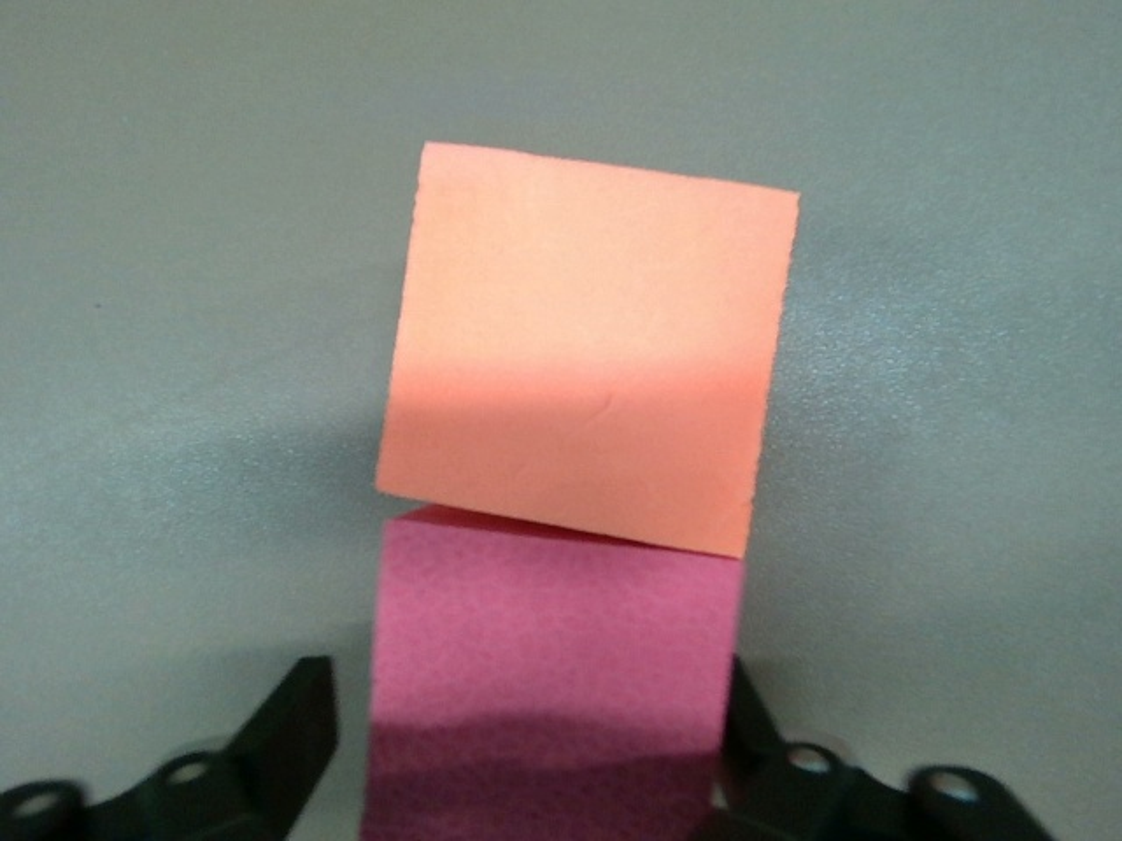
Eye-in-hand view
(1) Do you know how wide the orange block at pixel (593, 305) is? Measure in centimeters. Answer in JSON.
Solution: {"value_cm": 5.9}
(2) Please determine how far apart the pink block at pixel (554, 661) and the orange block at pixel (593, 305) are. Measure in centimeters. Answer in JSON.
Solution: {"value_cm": 5.8}
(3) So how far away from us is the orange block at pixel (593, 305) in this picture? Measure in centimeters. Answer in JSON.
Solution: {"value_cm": 10.6}
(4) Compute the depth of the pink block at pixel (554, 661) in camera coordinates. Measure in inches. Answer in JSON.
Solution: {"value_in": 4.3}
